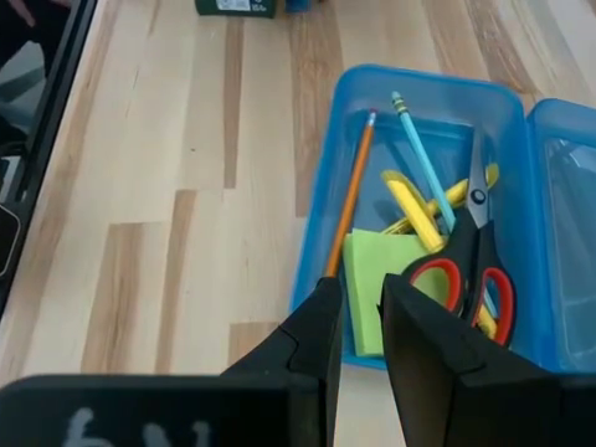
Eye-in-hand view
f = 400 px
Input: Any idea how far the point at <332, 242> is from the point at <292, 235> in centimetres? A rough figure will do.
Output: Around 3 cm
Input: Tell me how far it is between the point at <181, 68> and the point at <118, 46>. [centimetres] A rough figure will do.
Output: Around 7 cm
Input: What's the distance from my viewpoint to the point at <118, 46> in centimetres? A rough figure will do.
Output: Around 38 cm
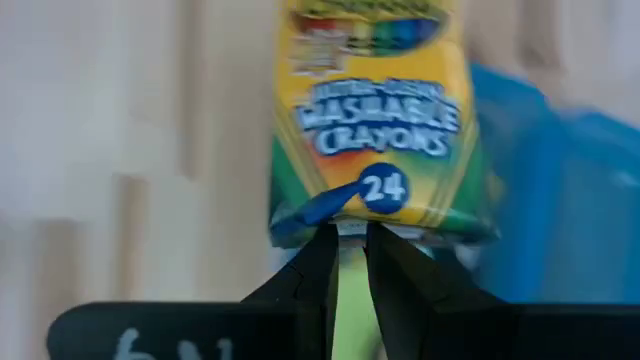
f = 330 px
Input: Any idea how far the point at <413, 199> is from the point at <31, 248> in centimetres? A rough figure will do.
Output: Around 21 cm
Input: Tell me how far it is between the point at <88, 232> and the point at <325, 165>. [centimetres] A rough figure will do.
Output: Around 17 cm
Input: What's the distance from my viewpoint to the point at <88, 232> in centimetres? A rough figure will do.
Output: Around 19 cm
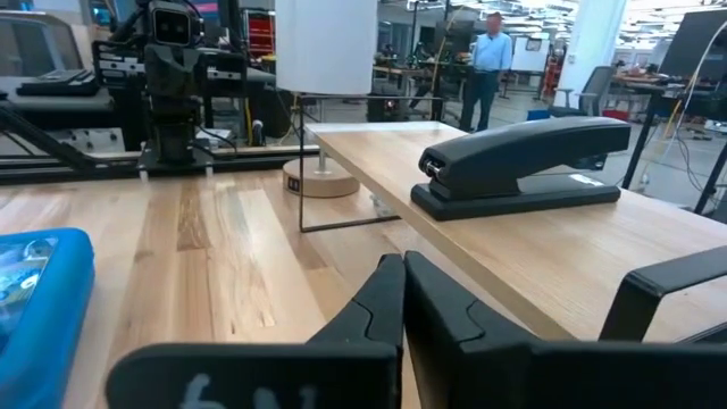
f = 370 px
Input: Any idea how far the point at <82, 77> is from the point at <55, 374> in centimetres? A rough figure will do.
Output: Around 112 cm
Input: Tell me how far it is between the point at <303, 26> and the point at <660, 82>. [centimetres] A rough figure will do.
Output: Around 290 cm
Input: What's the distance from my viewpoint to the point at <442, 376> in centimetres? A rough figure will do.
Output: Around 7 cm
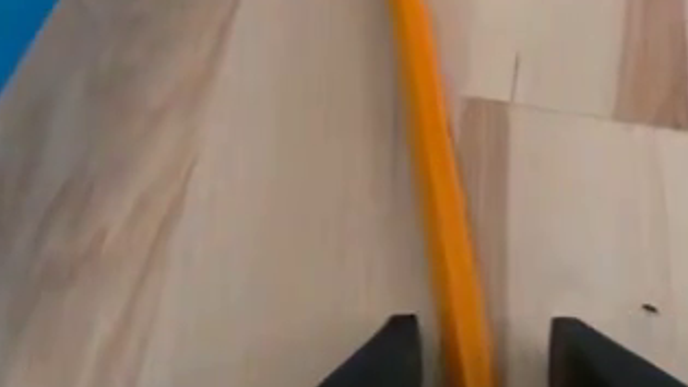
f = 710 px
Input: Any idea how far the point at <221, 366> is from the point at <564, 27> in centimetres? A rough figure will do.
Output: Around 7 cm
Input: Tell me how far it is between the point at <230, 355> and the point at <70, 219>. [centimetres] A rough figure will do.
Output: Around 3 cm
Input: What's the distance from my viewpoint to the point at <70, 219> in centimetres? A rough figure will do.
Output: Around 9 cm
